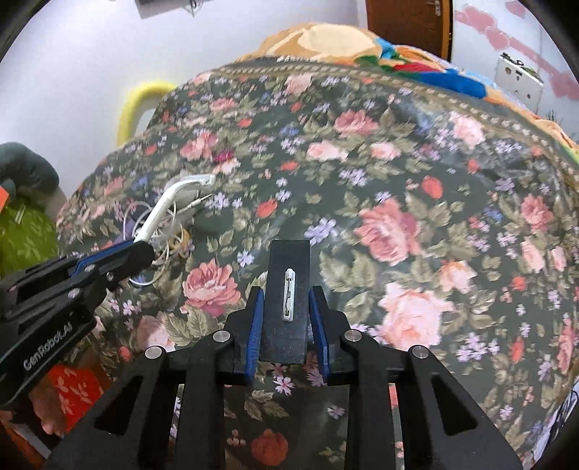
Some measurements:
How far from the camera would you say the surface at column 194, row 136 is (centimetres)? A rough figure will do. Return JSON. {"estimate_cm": 32}
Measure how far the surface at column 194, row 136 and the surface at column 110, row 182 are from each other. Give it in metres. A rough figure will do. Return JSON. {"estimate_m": 0.17}
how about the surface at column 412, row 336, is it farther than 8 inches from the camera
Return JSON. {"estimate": false}
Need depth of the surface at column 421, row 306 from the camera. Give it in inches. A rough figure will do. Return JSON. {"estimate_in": 5}
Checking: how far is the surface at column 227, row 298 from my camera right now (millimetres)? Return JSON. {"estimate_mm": 167}
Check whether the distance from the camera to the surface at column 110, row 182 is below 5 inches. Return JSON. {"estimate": false}
